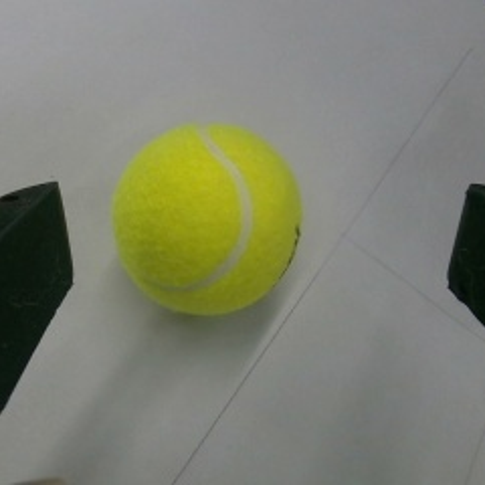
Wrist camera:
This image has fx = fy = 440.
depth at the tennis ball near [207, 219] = 12.5 centimeters
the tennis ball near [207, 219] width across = 6.0 centimeters
